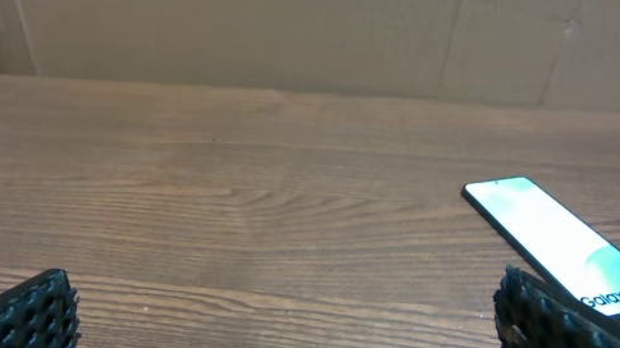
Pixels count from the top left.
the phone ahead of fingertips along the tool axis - 0.18 metres
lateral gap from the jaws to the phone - 0.24 metres to the right
